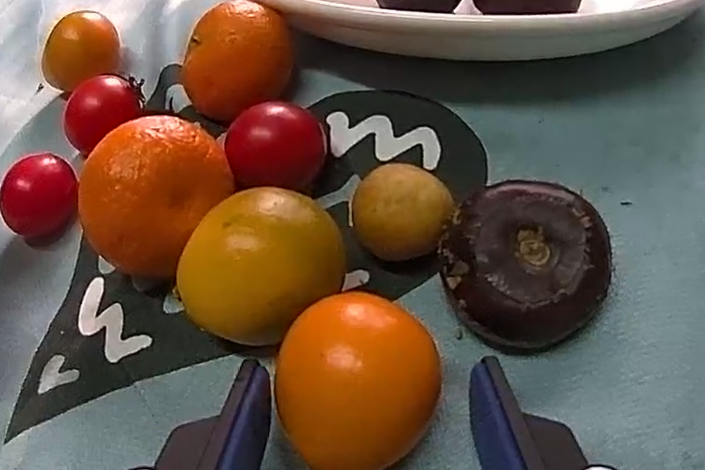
Scanning the photo from the right edge inward, does the orange tomato @ <358, 384> show up later than the dark brown fruit @ <523, 253>?
yes

If a cursor that belongs on the dark brown fruit @ <523, 253> sat on the orange tomato @ <358, 384> instead, which way would it be off, left or right?
left

